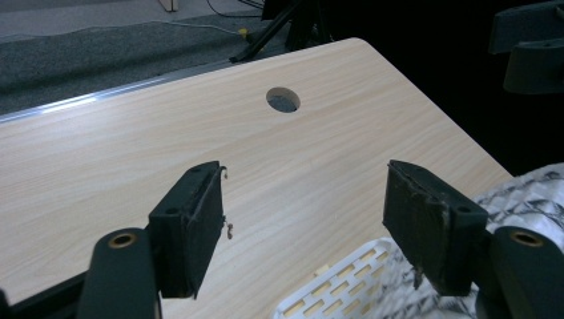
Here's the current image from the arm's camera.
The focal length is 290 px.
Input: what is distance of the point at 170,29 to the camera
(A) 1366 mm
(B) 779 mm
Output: A
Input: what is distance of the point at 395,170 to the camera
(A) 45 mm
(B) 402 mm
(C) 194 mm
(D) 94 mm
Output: D
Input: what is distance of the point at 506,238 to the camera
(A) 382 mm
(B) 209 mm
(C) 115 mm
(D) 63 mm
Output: D
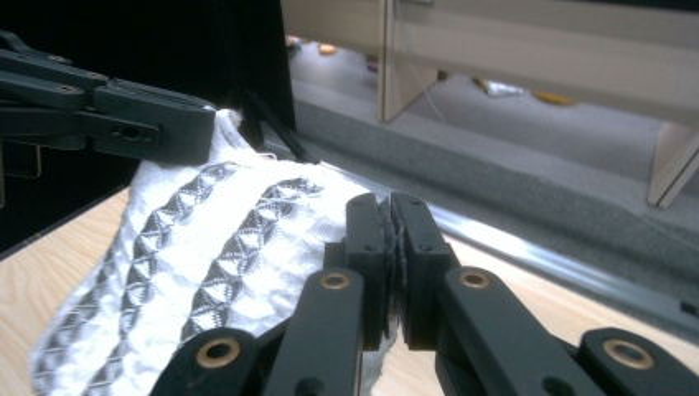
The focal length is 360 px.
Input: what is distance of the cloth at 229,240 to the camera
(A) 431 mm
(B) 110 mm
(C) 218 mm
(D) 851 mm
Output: B
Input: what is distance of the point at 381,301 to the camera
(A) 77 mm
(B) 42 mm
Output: A
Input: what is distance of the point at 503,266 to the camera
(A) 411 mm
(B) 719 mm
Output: A
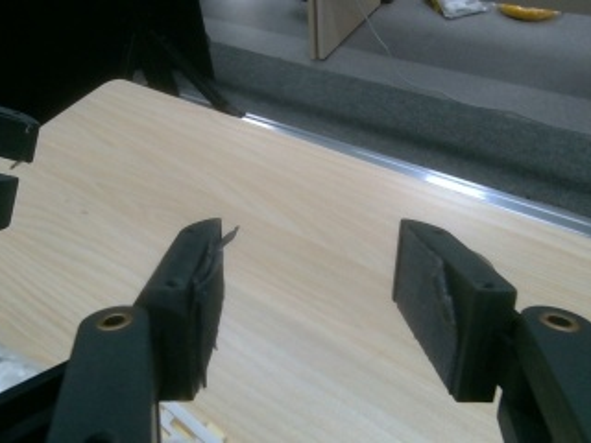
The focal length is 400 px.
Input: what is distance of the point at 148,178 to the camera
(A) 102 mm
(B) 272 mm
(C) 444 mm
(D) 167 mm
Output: C
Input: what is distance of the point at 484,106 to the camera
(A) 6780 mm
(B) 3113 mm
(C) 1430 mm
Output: C
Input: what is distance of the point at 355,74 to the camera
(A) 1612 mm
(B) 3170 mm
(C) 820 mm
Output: A
